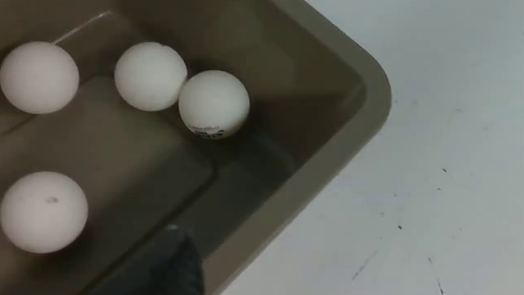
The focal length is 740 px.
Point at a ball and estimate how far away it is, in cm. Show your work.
Location: (45, 200)
Edges: (43, 172), (43, 252)
Size in the image = 252 - 172 = 80 px
Real size ≈ 3.9 cm
Depth = focal length · real size / size in the image = 740 · 3.9 / 80 = 36.1 cm
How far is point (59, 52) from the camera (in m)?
0.417
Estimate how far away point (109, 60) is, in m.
0.465
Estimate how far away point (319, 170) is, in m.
0.356
